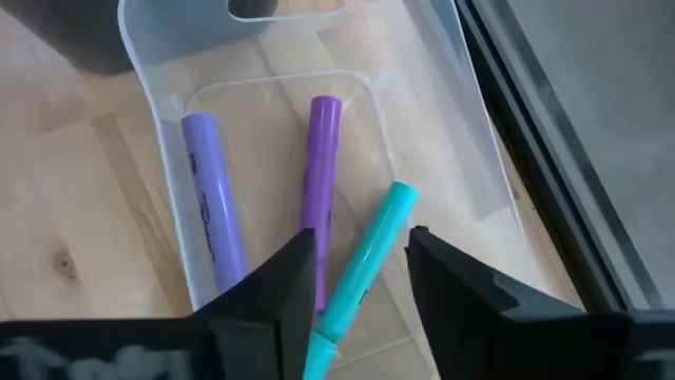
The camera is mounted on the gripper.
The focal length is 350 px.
Question: Asked which side of the purple marker seen at (320, 181) the lavender marker seen at (211, 206) is on, which answer would be the truth, left or right?
1) left 2) right
Answer: 1

Question: Left or right: which direction should I push the lavender marker seen at (211, 206) to close its gap with the photo's centre line?
1) left 2) right
Answer: 2

